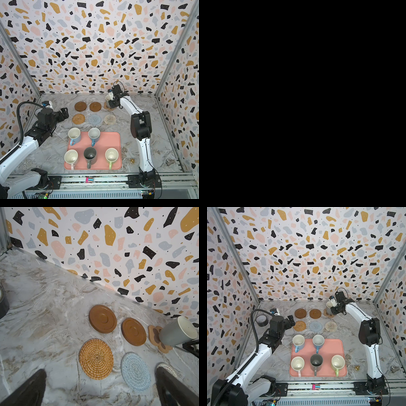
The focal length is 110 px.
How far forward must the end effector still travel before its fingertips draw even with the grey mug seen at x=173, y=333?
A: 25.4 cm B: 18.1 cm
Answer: A
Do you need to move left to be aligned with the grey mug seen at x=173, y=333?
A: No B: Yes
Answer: A
